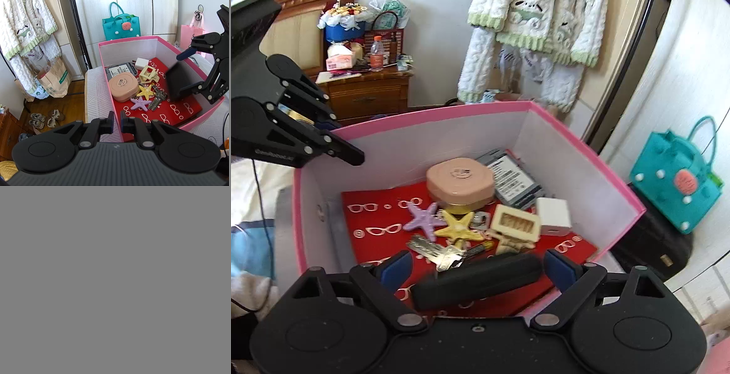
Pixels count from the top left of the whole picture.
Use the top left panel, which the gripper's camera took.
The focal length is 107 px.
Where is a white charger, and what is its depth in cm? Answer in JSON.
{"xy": [141, 63], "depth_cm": 33.9}
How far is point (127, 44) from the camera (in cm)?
32.3
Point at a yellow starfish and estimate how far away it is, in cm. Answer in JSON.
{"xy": [145, 90], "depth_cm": 27.4}
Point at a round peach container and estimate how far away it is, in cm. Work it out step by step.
Position in the image: (123, 87)
Endpoints: (110, 92), (137, 81)
Apparent size = sqrt((137 - 110)^2 + (92 - 81)^2) = 29 px
Physical size ≈ 7.2 cm
Distance from the camera = focal length * physical size / apparent size = 107 * 7.2 / 29 = 26.6 cm
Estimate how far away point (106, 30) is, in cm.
74.6
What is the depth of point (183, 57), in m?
0.217
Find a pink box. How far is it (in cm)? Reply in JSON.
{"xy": [143, 39], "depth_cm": 32.2}
